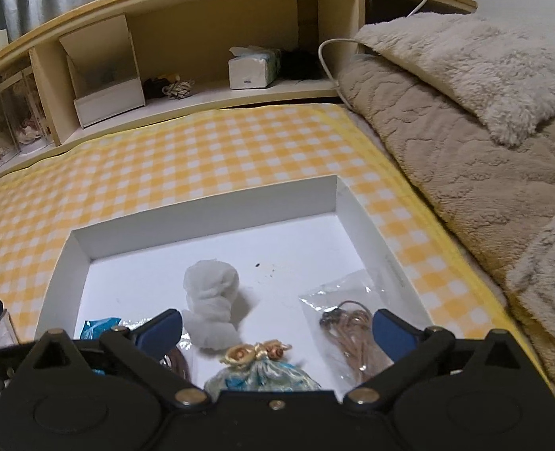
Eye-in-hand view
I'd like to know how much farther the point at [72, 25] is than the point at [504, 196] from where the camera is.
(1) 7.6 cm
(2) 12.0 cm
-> 2
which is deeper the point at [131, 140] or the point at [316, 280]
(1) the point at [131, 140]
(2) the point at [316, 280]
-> 1
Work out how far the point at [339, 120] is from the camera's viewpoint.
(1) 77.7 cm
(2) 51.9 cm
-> 2
